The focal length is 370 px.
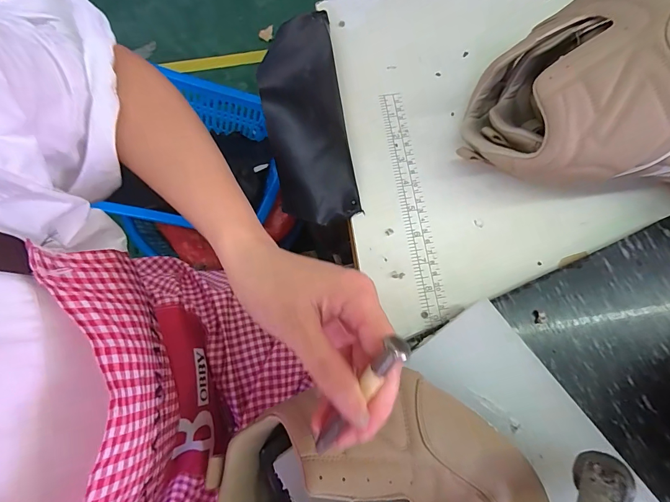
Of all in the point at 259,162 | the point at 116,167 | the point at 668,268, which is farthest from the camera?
the point at 259,162

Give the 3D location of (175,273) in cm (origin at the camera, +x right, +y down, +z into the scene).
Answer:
(-20.4, 2.8, 47.2)

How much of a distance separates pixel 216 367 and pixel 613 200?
0.435m

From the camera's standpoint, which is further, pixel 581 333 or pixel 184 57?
pixel 184 57

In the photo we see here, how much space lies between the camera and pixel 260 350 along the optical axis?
423mm

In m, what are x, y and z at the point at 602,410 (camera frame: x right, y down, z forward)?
(0.202, 0.121, 0.278)

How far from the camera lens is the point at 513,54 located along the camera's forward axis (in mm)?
286

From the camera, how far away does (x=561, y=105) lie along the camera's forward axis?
25.4 cm

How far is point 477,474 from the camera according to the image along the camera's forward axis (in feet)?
0.795

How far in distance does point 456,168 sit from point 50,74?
12.53 inches

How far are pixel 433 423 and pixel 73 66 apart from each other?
1.089 feet

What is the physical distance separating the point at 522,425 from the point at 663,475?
0.367 feet

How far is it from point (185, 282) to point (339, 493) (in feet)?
1.091

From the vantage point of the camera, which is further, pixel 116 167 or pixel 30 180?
pixel 116 167

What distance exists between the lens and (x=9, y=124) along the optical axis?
194 mm

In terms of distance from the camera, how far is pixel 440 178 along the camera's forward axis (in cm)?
35.0

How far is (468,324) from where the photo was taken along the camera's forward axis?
282 mm

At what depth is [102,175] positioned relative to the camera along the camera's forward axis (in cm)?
27.1

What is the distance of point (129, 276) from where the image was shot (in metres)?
0.270

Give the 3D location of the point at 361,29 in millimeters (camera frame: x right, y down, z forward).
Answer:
(28, -239, 397)

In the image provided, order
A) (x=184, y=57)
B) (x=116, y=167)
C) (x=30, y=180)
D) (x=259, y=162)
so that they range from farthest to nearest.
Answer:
(x=184, y=57) → (x=259, y=162) → (x=116, y=167) → (x=30, y=180)

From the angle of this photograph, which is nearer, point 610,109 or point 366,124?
point 610,109

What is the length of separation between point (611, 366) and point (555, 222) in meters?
0.126
